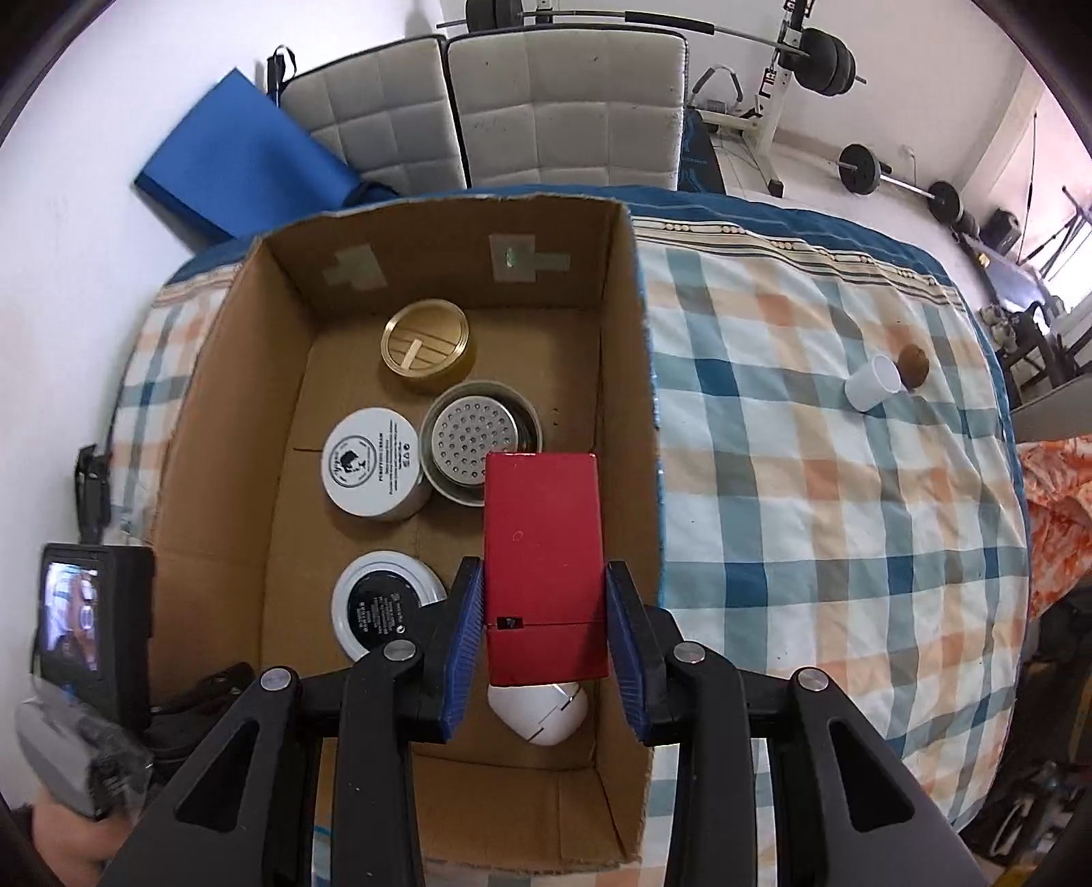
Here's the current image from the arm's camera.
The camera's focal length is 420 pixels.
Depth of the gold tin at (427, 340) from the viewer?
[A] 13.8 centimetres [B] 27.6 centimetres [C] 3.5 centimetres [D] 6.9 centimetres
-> B
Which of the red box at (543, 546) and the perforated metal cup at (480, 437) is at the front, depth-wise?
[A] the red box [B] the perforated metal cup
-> A
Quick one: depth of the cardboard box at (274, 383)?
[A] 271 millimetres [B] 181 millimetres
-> A
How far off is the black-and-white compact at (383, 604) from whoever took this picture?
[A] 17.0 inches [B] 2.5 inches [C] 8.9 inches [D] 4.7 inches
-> C
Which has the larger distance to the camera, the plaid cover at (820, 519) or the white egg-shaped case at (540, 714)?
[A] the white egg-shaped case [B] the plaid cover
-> B
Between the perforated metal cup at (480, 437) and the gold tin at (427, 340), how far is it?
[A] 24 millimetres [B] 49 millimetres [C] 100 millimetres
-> C
